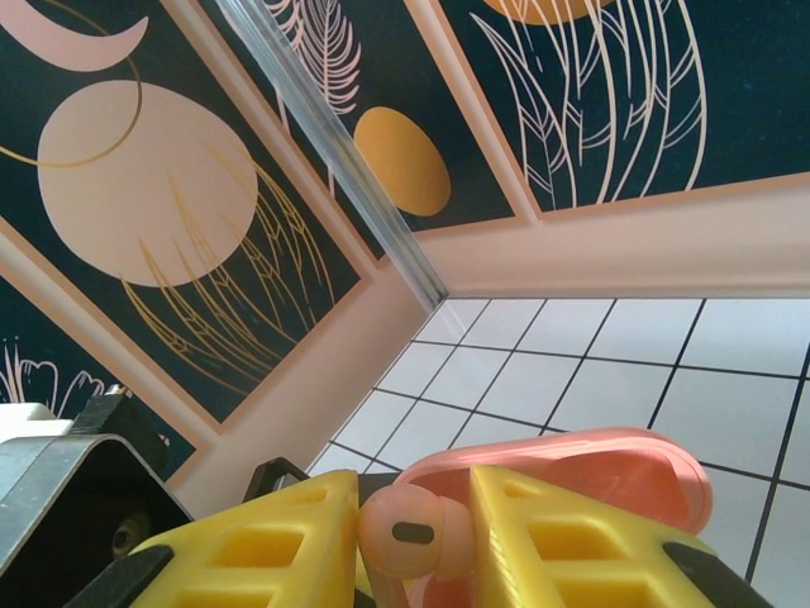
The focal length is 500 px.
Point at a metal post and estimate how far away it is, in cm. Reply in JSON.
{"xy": [343, 152], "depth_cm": 76.8}
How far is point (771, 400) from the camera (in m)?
0.409
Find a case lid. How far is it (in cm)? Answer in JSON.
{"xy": [608, 468], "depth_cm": 9.3}
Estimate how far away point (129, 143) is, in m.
0.607
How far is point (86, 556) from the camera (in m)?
0.087
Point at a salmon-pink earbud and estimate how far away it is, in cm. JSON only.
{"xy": [411, 533], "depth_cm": 8.4}
